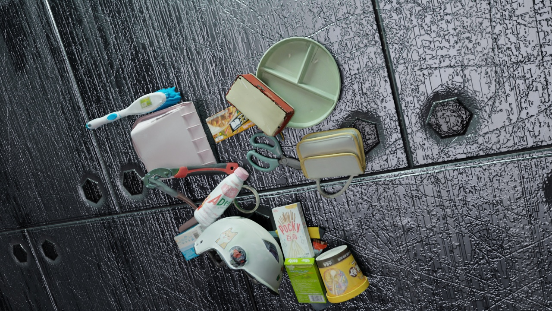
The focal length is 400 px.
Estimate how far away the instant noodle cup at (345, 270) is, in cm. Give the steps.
Opposite edges: (328, 250), (352, 298)
Actual size parallel to the image plane ≈ 14.3 cm
Apparent size = √((352 - 328)² + (298 - 250)²) = 54 px
Distance from the camera = focal length × actual size / apparent size = 400 × 14.3 / 54 = 105.9 cm
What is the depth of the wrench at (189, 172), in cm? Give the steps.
Opposite edges: (143, 181), (237, 163)
Actual size parallel to the image plane ≈ 27.6 cm
Apparent size = √((237 - 143)² + (181 - 163)²) = 96 px
Distance from the camera = focal length × actual size / apparent size = 400 × 27.6 / 96 = 115.0 cm
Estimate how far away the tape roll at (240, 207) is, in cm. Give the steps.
Opposite edges: (254, 188), (240, 211)
Actual size parallel to the image plane ≈ 8.1 cm
Apparent size = √((254 - 240)² + (211 - 188)²) = 27 px
Distance from the camera = focal length × actual size / apparent size = 400 × 8.1 / 27 = 120.0 cm
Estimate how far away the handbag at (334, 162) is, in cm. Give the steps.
Opposite edges: (330, 129), (330, 198)
Actual size parallel to the image plane ≈ 17.5 cm
Apparent size = 198 - 129 = 69 px
Distance from the camera = focal length × actual size / apparent size = 400 × 17.5 / 69 = 101.4 cm
